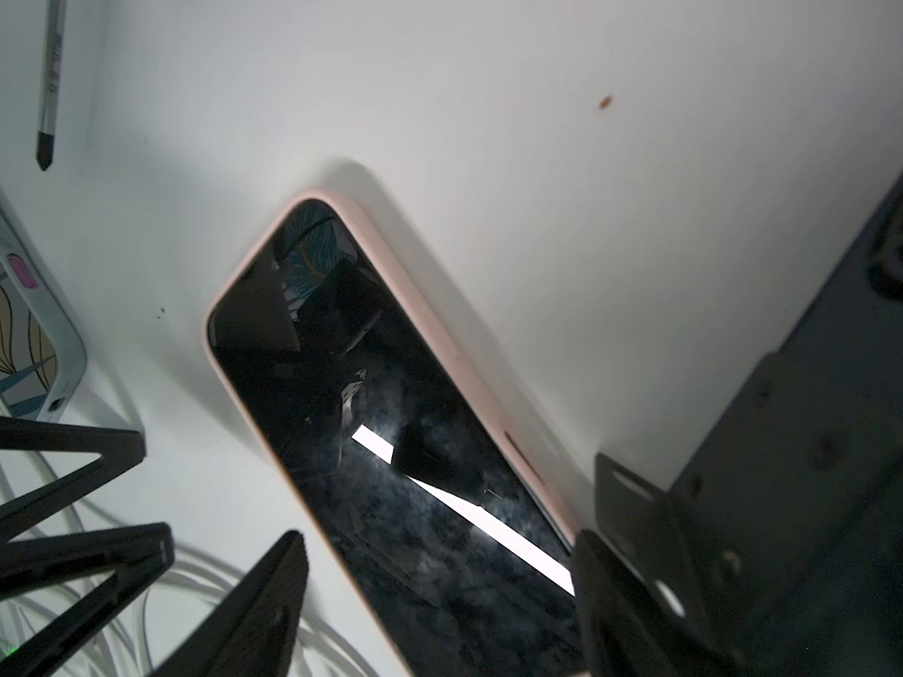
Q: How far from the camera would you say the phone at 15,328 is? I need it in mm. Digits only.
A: 185
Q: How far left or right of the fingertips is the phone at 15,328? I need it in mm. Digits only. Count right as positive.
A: -207
